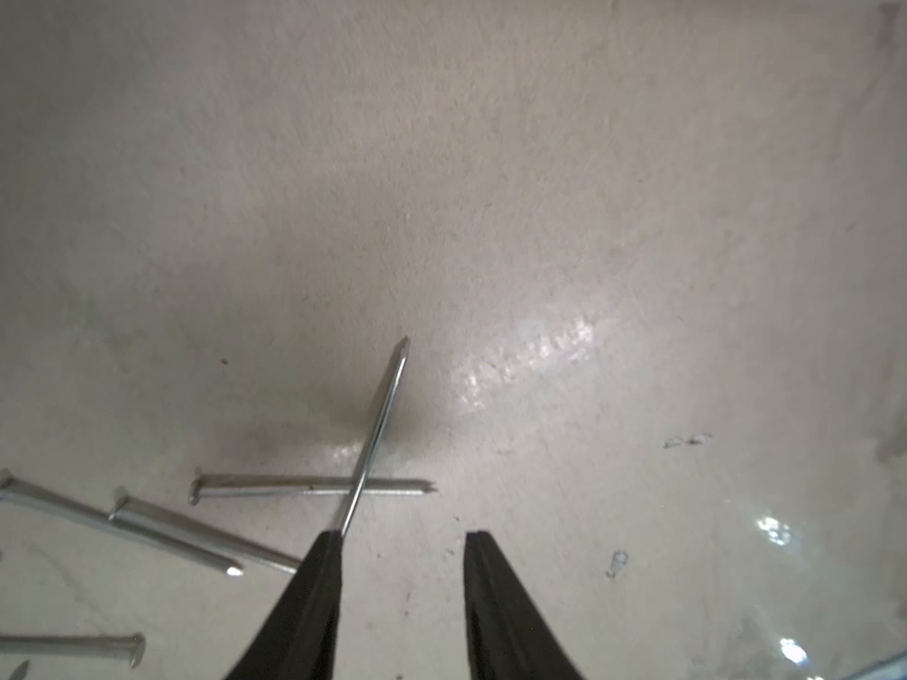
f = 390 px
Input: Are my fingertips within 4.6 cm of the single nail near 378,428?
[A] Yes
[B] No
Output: A
